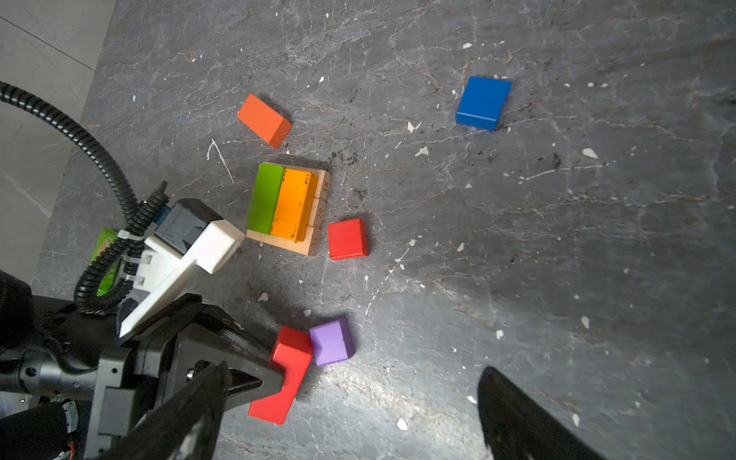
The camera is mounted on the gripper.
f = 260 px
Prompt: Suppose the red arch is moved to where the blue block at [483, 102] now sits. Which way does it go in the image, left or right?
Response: right

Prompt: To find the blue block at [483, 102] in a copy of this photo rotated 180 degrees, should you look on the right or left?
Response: left

